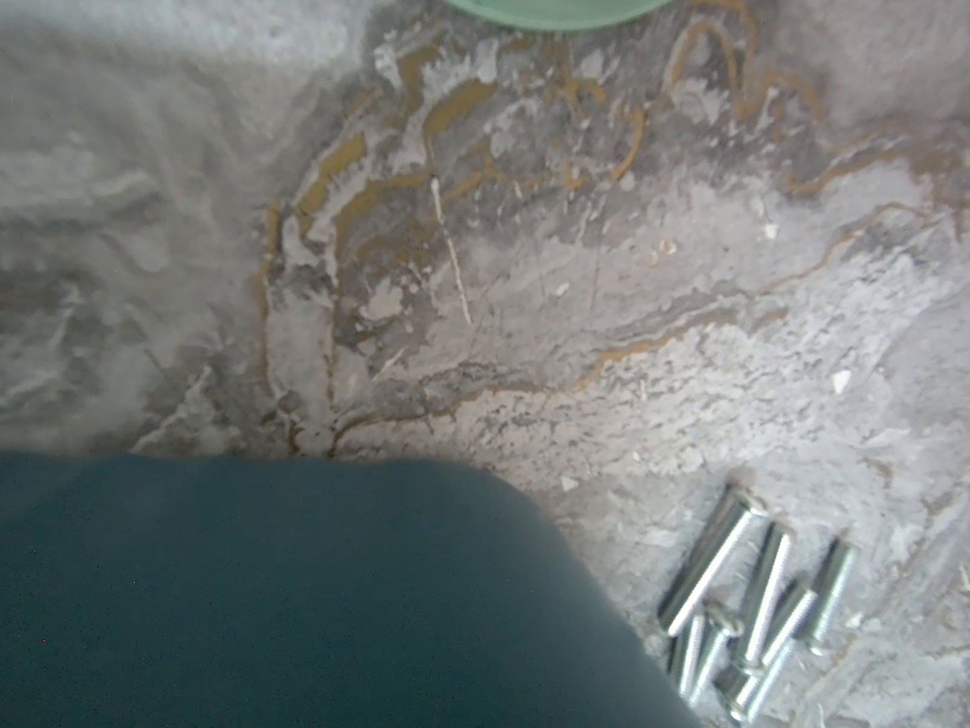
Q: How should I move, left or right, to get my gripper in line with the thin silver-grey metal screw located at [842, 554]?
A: right
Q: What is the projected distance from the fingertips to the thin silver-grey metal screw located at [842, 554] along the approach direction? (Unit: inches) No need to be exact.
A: 1 in
